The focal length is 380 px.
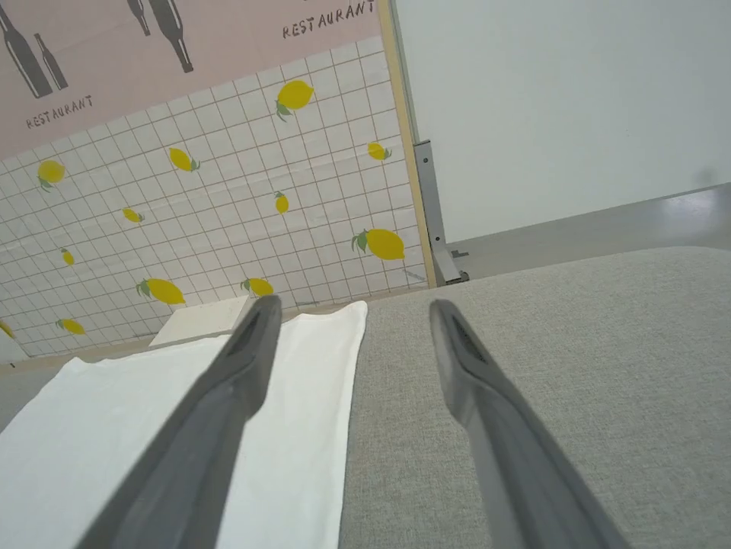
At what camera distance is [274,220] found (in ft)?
2.825

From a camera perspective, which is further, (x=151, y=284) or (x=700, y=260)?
(x=151, y=284)

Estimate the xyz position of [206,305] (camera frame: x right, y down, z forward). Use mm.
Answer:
(-423, 84, 977)

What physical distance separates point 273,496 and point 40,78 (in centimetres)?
94.8

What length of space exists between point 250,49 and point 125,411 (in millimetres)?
660

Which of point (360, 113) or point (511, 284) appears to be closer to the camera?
point (511, 284)

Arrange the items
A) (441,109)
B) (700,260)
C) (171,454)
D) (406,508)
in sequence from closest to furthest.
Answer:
(171,454)
(406,508)
(700,260)
(441,109)

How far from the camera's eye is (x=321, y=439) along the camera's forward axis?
0.250m

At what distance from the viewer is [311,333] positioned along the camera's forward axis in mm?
370

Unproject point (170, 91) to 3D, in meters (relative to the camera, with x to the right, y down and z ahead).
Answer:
(-0.391, -0.369, 0.724)

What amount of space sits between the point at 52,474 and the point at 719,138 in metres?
1.390

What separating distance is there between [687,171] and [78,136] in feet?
4.802

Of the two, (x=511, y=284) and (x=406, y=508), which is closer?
(x=406, y=508)

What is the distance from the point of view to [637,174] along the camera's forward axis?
0.984 m

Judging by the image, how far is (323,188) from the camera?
2.692 ft

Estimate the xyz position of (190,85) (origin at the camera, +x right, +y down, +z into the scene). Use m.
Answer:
(-0.347, -0.376, 0.720)

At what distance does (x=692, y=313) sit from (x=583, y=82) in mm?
799

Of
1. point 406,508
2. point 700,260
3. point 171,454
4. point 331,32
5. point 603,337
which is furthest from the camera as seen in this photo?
point 331,32

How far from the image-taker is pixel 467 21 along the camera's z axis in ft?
2.669

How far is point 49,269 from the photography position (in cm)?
93.6

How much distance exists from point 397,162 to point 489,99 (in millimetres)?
303

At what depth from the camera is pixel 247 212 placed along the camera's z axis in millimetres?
853

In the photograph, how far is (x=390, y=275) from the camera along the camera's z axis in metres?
0.925
